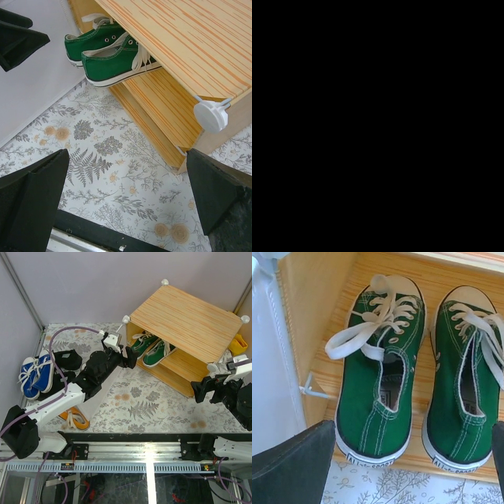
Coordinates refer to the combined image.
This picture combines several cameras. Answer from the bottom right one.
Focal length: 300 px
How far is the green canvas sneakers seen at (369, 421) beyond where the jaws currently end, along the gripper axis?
about 4.9 centimetres
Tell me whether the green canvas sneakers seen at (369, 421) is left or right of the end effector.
left
